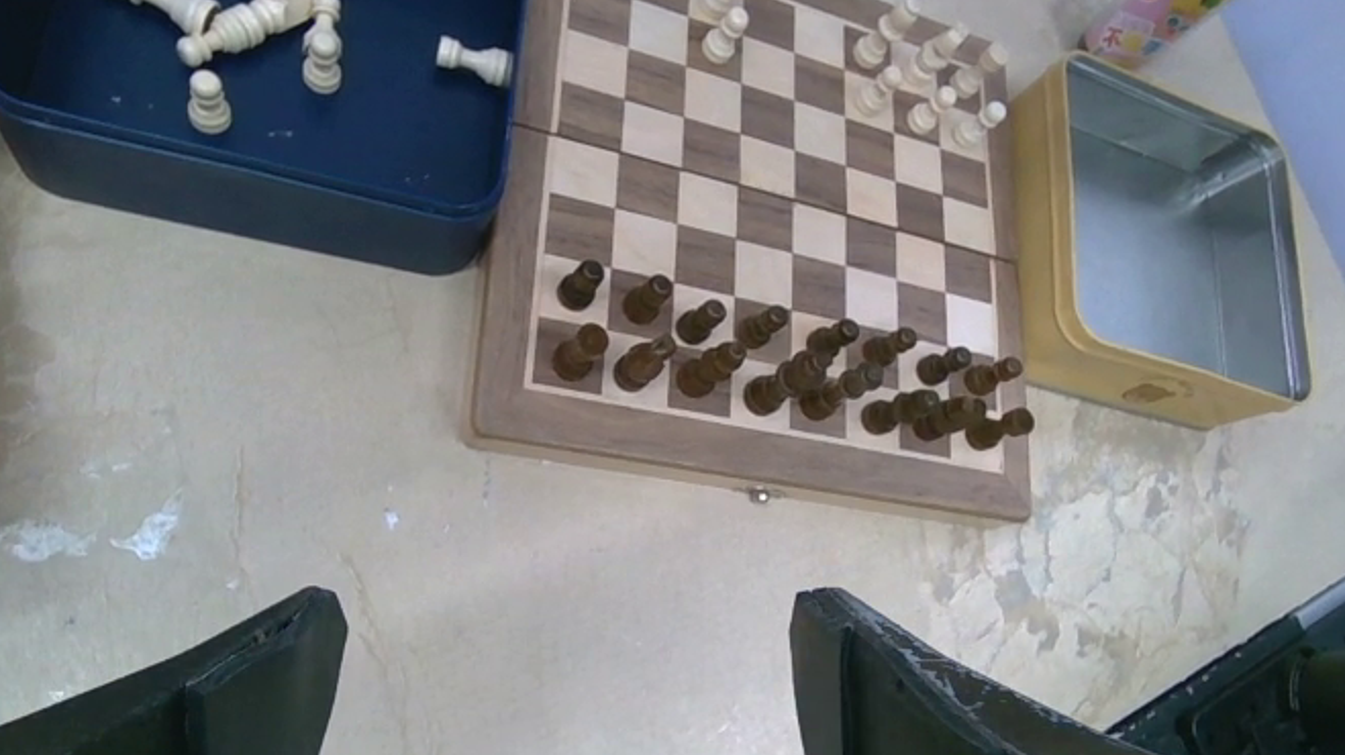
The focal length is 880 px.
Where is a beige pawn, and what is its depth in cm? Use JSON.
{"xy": [211, 113], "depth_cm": 35.5}
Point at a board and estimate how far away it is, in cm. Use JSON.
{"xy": [703, 174], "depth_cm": 42.0}
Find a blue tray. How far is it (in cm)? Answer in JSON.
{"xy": [313, 190], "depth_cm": 32.4}
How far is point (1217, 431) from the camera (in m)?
0.55
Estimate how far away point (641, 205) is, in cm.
40.4
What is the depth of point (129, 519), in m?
0.33
